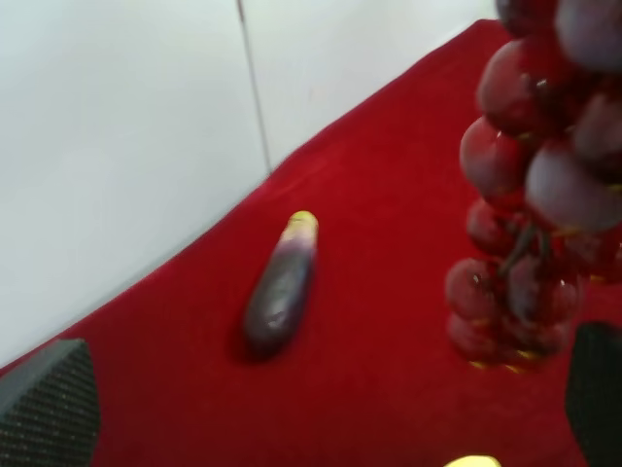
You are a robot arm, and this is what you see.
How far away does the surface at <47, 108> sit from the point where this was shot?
I'd estimate 43.7 cm.

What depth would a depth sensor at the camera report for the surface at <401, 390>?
Looks like 43.4 cm.

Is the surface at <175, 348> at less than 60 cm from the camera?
yes

